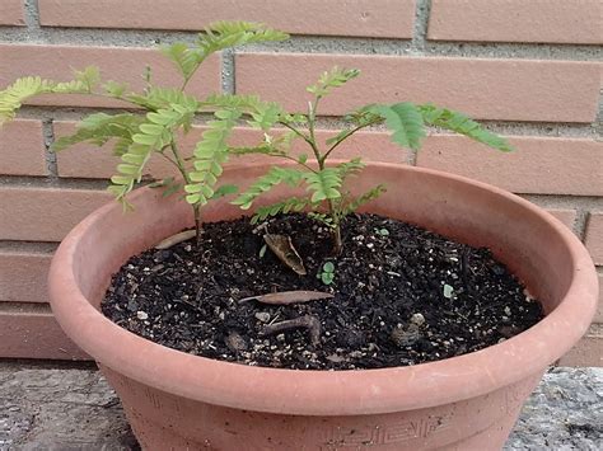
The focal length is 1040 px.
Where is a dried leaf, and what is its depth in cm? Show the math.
Location: (288, 297)
Endpoints: (239, 300), (332, 295)
Span in the image = sqrt((332 - 239)^2 + (300 - 295)^2) = 93 px
Physical span: about 5.8 cm
Distance = focal length * physical span / span in the image = 1040 * 5.8 / 93 = 64.9 cm
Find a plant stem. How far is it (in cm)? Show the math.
Location: (188, 181)
Endpoints: (173, 141), (200, 248)
Span in the image = sqrt((200 - 173)^2 + (248 - 141)^2) = 110 px
Physical span: about 7.1 cm
Distance = focal length * physical span / span in the image = 1040 * 7.1 / 110 = 67.1 cm
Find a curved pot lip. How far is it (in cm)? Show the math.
Location: (327, 384)
Endpoints: (83, 346), (587, 327)
Span in the image = sqrt((587 - 83)^2 + (346 - 327)^2) = 504 px
Physical span: about 25.5 cm
Distance = focal length * physical span / span in the image = 1040 * 25.5 / 504 = 52.6 cm
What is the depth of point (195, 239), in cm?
70.5
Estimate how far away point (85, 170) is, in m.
0.777
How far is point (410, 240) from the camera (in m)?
0.701
